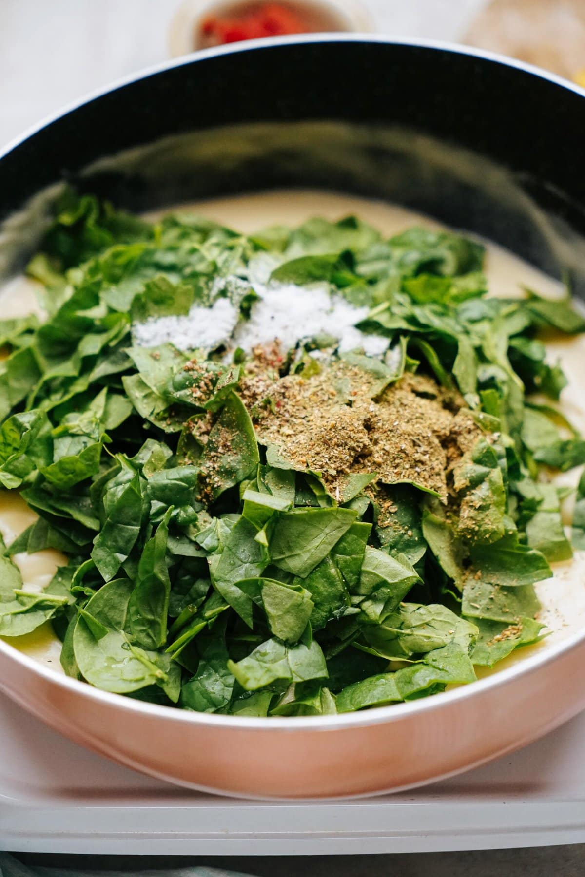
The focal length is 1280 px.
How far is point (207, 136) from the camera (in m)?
0.553
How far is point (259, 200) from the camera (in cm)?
57.4
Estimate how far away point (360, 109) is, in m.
0.547
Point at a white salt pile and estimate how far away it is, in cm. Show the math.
Position in the image: (264, 319)
Endpoints: (132, 328), (366, 314)
Size in pixels = sqrt((366 - 132)**2 + (328 - 314)**2) = 234 px
Real size ~ 8.5 cm
Distance = focal length * real size / size in pixels = 1280 * 8.5 / 234 = 46.5 cm
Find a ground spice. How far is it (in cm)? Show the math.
Position in the image: (361, 425)
Endpoints: (245, 404), (472, 445)
Size in pixels = sqrt((472 - 245)**2 + (445 - 404)**2) = 231 px
Real size ~ 7.9 cm
Distance = focal length * real size / size in pixels = 1280 * 7.9 / 231 = 43.8 cm
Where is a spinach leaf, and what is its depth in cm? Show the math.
Position in the image: (410, 680)
Endpoints: (336, 705), (469, 659)
Size in pixels = sqrt((469 - 336)**2 + (705 - 659)**2) = 141 px
Real size ~ 4.5 cm
Distance = focal length * real size / size in pixels = 1280 * 4.5 / 141 = 40.9 cm
